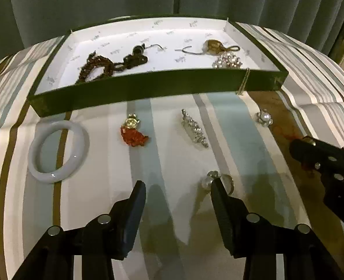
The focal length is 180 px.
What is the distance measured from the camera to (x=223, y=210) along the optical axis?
86 mm

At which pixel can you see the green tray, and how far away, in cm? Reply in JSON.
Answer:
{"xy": [147, 88], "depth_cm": 18.1}

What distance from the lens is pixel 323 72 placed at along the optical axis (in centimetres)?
28.8

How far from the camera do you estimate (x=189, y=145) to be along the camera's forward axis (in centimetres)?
16.1

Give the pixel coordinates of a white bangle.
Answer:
(58,155)

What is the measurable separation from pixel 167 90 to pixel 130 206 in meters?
0.14

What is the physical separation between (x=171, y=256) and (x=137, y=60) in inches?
9.05

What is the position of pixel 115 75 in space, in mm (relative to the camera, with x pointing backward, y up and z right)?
(-217, 86, -75)

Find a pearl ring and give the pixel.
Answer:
(207,182)

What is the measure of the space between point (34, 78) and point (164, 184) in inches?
11.20

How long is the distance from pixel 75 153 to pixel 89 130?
0.098 ft

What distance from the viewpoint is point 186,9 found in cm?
56.5

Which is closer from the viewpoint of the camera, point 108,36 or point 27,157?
point 27,157

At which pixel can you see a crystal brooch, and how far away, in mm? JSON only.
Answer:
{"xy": [194, 132], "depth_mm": 167}

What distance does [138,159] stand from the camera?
0.15 meters

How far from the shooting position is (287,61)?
28.2 cm

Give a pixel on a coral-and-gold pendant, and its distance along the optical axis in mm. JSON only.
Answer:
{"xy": [133, 135], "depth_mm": 155}

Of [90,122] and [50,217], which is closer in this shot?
[50,217]

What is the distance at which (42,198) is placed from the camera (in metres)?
0.12

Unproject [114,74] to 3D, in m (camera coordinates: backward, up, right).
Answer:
(-0.218, 0.087, -0.077)

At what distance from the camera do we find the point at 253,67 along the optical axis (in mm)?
245

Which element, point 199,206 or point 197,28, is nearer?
point 199,206
